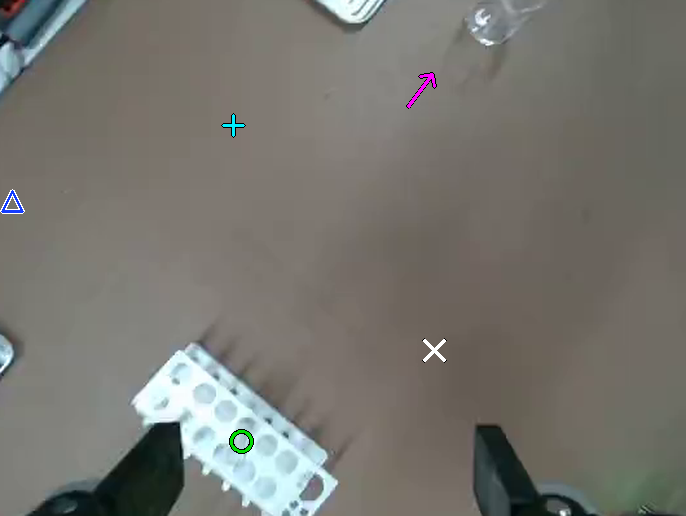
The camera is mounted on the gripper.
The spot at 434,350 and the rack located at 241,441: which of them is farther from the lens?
The spot at 434,350

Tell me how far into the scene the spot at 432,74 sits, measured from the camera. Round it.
About 27 in

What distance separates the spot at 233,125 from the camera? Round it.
About 25 in

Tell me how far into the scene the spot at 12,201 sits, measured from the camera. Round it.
About 24 in

